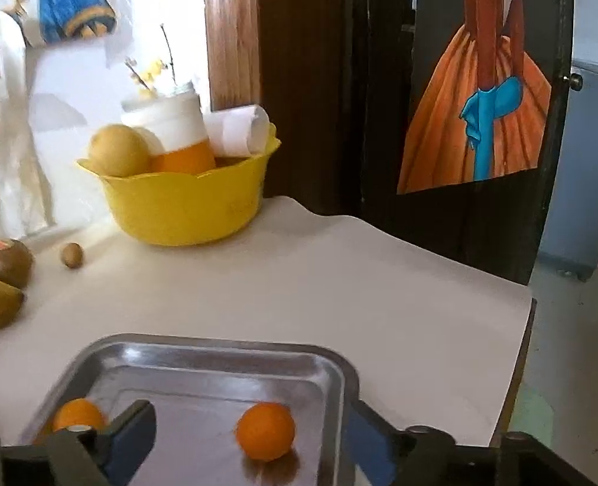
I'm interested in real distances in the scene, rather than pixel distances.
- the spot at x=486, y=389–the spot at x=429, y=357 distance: 51 mm.
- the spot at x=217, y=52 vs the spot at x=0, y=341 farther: The spot at x=217, y=52.
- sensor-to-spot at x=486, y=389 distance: 284 mm.
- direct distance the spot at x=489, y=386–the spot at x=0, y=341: 397 mm.
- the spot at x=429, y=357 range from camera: 314 mm.
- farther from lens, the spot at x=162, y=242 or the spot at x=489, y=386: The spot at x=162, y=242.
